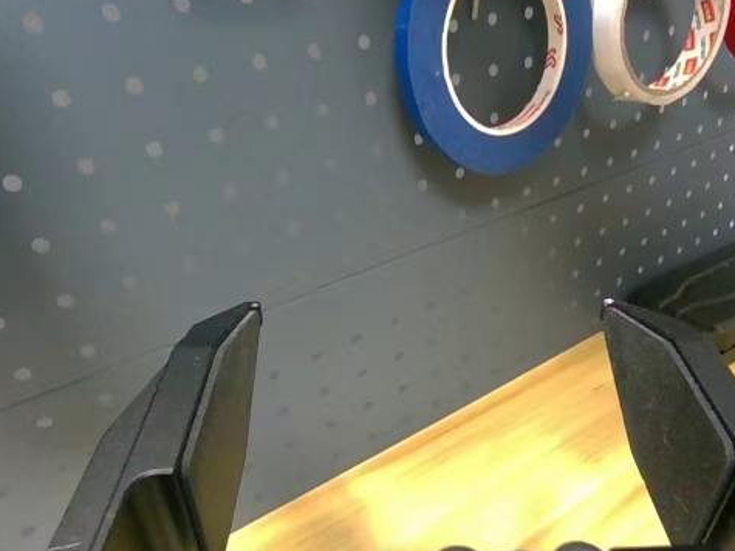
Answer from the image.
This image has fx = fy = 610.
[request] What depth would a depth sensor at the camera report for the spot at (x=184, y=64)? In cm, please. A rough figure will do. Say it as you would aloud.
[reply] Twenty-four centimetres.
[request] is the spot at (x=257, y=115) more distant from the lens than the spot at (x=491, y=180)
[reply] No.
[request] what is distance of the spot at (x=457, y=198) to the camera
In cm, please. A rough figure will do. Say it as you would aloud.
[reply] Thirty-three centimetres.
[request] Distance from camera to the spot at (x=429, y=420): does it exceed 60 centimetres?
[reply] No.
